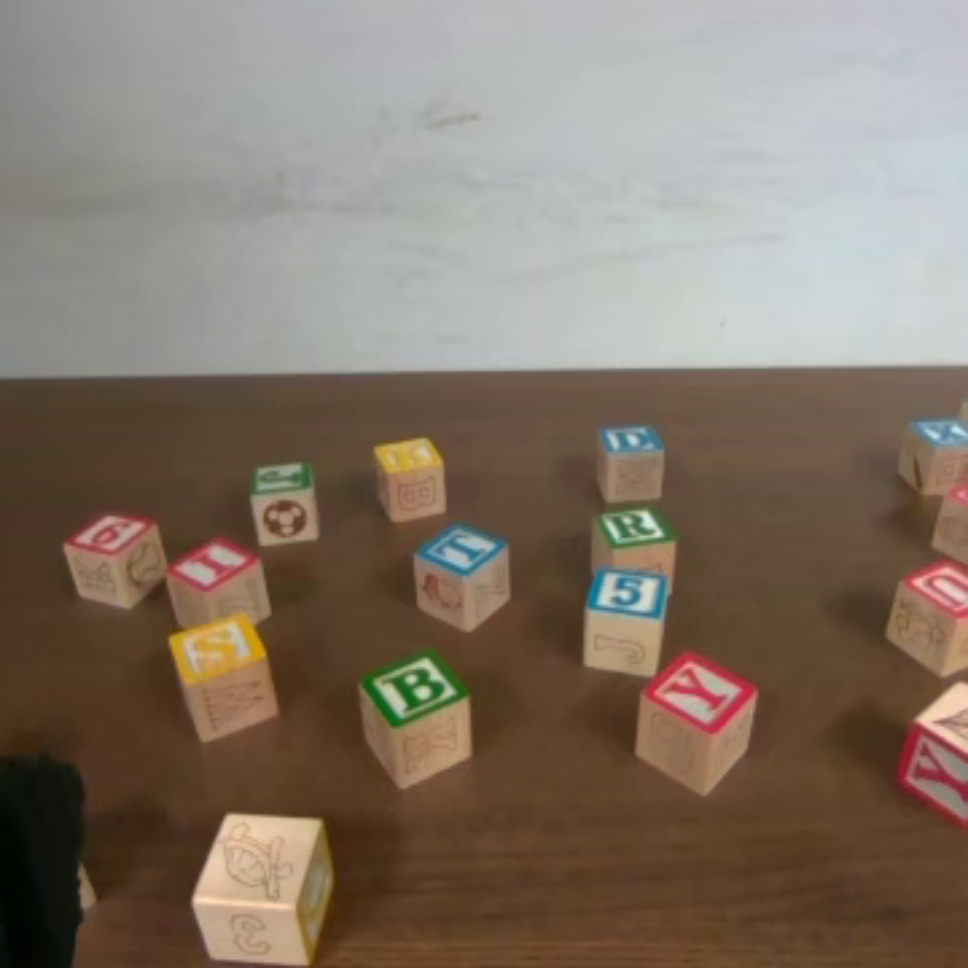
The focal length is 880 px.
Suppose the robot is aiming for the plain wooden cube near (262, 891) but is positioned above the green-faced cube near (412, 689) by mistake. To fix this, should it move left or right?
1) right 2) left
2)

If you scanned the image starting at its right edge, which would you reach last, the green-faced cube near (412, 689) or the plain wooden cube near (262, 891)?
1) the plain wooden cube 2) the green-faced cube
1)

Considering only the yellow-faced cube near (407, 461) and the plain wooden cube near (262, 891), is the yellow-faced cube near (407, 461) in the background or the foreground?
1) the background 2) the foreground
1)

